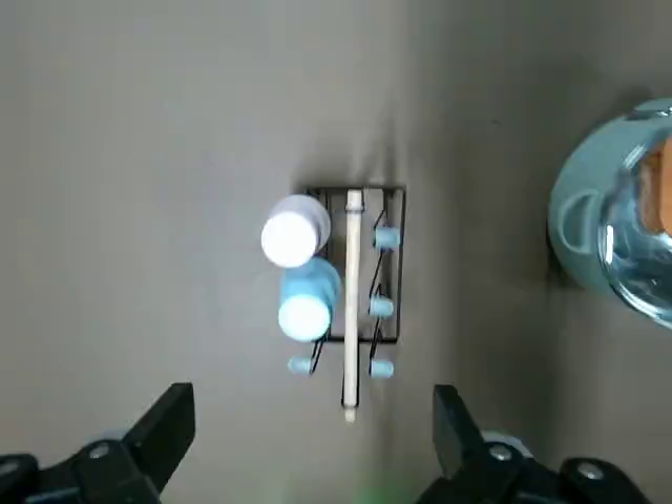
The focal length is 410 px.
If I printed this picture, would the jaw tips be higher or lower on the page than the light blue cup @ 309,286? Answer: lower
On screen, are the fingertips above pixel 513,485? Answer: yes
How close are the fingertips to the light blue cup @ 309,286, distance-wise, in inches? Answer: 11.3
